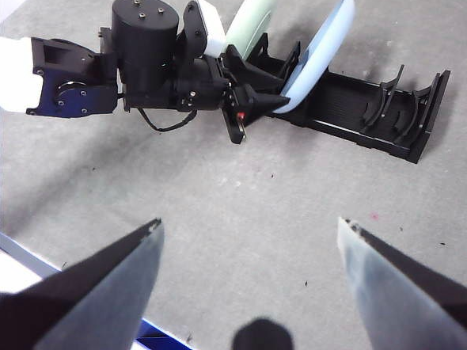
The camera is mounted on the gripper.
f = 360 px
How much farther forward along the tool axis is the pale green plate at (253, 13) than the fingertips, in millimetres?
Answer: 386
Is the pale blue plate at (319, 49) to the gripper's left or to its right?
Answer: right
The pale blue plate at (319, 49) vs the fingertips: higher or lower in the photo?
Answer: Higher
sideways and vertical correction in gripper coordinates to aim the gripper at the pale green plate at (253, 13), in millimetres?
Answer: left by 5; up by 80
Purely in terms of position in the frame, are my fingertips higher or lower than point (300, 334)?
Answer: Higher
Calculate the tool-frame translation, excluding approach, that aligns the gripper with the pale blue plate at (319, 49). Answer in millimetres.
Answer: right by 77; up by 39
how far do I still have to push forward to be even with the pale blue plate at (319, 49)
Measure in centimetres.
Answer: 34.6
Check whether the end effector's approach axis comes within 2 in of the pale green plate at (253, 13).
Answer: Nope
